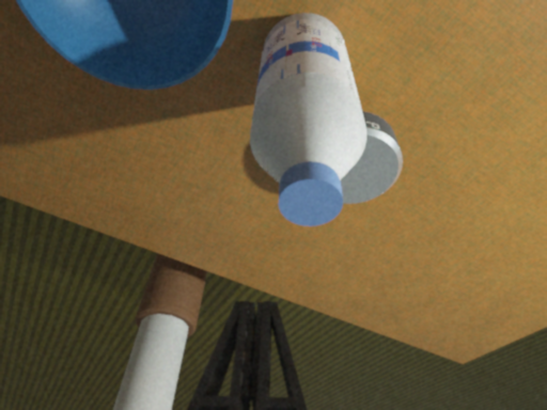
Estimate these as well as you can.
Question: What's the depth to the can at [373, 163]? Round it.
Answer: 0.33 m

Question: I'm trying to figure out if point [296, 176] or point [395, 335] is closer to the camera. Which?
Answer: point [296, 176]

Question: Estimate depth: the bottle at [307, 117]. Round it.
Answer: 0.19 m

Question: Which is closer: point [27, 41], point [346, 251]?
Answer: point [27, 41]

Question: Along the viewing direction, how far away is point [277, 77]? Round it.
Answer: 0.21 m

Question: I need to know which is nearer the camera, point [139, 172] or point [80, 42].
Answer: point [80, 42]

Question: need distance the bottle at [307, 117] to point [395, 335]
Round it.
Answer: 0.51 m

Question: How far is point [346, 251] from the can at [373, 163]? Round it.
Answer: 0.16 m

